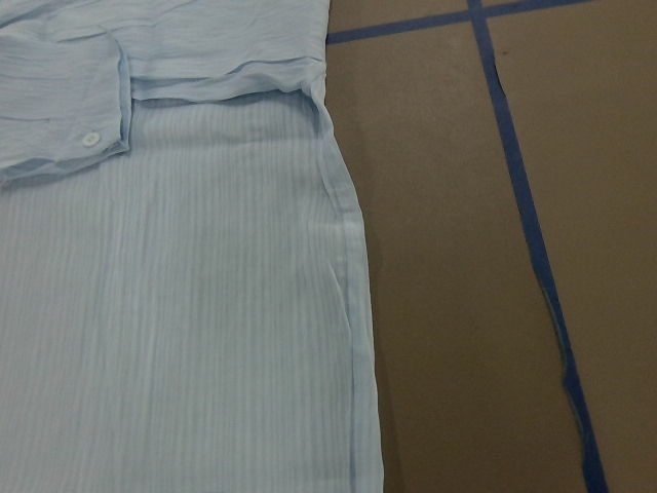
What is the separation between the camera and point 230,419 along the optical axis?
0.868ft

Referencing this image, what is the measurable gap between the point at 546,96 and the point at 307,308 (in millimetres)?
207

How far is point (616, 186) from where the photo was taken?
28.2cm

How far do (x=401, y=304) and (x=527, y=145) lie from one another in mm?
130

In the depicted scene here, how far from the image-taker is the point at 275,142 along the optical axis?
319 mm

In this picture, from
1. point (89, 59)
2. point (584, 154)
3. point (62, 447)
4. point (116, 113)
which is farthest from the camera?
point (89, 59)

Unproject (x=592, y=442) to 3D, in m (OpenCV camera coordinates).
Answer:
(0.133, 0.100, 0.240)

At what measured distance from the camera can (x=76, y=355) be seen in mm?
288

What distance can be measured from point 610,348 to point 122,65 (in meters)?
0.38

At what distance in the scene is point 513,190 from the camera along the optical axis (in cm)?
29.0

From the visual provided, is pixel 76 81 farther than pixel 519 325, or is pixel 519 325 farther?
pixel 76 81

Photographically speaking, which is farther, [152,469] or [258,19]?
[258,19]

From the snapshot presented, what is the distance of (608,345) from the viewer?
254 millimetres

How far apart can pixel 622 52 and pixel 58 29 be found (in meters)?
0.42

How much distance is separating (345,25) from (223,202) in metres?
0.16

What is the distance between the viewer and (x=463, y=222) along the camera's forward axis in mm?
287

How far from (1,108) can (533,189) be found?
38.4 centimetres

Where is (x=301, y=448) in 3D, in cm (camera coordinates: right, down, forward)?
(-1.5, 10.9, 25.5)

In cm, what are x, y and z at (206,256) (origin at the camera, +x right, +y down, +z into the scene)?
(-7.7, 0.7, 29.9)

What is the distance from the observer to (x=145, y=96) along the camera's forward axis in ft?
1.14

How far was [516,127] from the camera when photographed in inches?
11.95

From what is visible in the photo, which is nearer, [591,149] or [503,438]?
[503,438]

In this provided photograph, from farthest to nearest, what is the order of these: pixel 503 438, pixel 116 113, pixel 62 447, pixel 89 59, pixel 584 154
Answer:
pixel 89 59
pixel 116 113
pixel 584 154
pixel 62 447
pixel 503 438
